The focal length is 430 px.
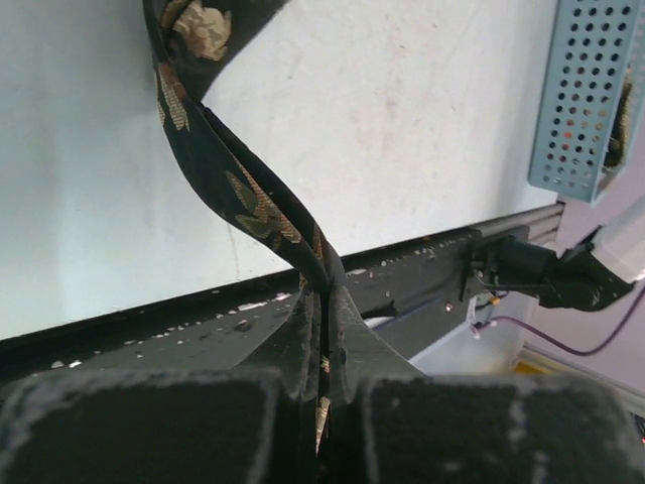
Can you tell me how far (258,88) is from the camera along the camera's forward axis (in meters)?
0.215

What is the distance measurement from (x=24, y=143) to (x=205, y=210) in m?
0.079

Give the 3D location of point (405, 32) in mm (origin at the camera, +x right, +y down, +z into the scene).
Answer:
(56, -141, 289)

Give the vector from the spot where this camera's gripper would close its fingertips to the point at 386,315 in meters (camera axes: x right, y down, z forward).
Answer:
(0.055, 0.046, 0.230)

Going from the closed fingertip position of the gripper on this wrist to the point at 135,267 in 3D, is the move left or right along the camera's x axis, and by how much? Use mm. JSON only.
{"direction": "left", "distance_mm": 85}

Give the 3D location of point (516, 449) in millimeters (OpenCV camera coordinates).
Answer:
(14, 15, 31)

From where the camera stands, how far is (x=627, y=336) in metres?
0.724

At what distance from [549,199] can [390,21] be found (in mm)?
546

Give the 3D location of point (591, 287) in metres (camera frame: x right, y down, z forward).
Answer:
(0.274, 0.047, 0.432)

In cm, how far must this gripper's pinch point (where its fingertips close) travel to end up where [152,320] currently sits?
10.4

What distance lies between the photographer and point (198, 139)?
5.06 inches

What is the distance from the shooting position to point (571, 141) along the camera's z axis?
0.520 metres

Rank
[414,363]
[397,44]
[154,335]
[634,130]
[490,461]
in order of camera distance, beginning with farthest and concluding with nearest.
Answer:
[634,130] → [414,363] → [397,44] → [154,335] → [490,461]

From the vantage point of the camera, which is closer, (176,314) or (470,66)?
(176,314)

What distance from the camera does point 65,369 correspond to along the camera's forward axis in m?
0.181

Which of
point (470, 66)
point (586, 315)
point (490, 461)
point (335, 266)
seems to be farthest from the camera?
point (586, 315)

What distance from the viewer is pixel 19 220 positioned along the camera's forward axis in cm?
15.6

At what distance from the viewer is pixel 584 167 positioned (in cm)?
52.2

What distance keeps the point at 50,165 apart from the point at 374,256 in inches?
9.39

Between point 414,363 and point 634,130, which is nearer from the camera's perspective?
point 414,363

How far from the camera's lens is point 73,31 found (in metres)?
0.151

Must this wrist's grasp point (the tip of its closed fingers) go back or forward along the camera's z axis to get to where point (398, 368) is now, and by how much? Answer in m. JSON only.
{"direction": "back", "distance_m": 0.072}

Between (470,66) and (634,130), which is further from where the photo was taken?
(634,130)

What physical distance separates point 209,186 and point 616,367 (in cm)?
85.2

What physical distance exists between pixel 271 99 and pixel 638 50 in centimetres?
63.3

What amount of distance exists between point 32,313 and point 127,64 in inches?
4.04

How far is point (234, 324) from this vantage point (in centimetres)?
24.6
